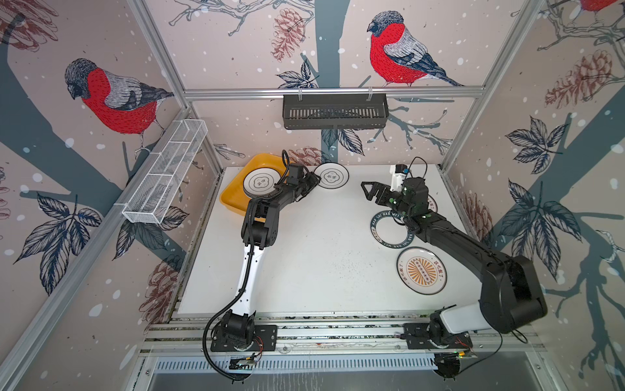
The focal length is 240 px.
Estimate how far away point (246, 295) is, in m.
0.660
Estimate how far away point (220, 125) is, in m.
1.082
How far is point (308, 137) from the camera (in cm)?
114.2
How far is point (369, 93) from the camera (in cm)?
91.9
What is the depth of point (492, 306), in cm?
44.8
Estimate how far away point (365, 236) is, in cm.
97.6
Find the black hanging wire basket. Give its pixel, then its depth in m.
(314, 112), 1.071 m
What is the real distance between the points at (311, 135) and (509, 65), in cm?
79.7
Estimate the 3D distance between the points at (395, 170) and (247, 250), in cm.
52.0
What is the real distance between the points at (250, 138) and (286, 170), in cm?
32.3
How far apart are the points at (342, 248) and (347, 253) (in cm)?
2.9
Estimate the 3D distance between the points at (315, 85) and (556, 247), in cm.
94.4
